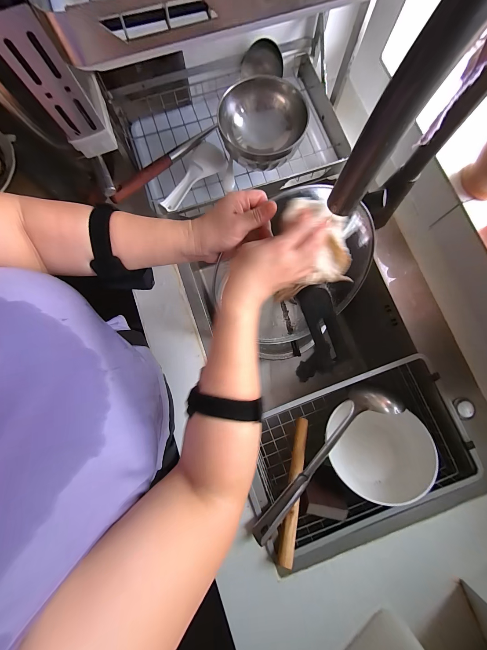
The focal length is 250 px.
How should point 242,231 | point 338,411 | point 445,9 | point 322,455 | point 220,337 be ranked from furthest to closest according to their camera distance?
point 338,411, point 322,455, point 242,231, point 220,337, point 445,9

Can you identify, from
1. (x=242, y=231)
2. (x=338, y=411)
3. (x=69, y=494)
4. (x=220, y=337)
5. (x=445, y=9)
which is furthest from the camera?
(x=338, y=411)

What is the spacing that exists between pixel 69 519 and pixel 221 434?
0.394ft

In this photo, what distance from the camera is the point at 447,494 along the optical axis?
438mm

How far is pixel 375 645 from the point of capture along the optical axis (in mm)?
459

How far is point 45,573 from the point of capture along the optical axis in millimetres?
136

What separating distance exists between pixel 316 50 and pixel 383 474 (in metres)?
0.848

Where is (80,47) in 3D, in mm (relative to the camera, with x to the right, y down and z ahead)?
(-139, -236, 215)

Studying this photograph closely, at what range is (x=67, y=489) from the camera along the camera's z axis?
0.548 feet

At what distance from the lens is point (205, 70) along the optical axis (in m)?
0.482

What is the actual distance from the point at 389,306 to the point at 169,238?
17.63 inches

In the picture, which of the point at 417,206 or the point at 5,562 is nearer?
the point at 5,562

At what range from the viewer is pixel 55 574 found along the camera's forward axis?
0.139 metres

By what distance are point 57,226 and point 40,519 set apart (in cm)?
26.9

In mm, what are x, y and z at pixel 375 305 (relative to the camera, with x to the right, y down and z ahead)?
(282, -41, 540)

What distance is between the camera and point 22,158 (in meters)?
0.520

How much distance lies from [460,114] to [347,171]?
21.9 cm

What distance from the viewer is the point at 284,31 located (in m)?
0.462

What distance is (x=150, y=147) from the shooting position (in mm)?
520

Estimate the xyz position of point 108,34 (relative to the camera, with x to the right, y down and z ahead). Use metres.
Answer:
(-0.113, -0.243, 0.211)

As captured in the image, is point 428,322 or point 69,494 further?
point 428,322

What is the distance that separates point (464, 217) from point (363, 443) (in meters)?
0.491

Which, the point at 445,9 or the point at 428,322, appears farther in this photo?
the point at 428,322
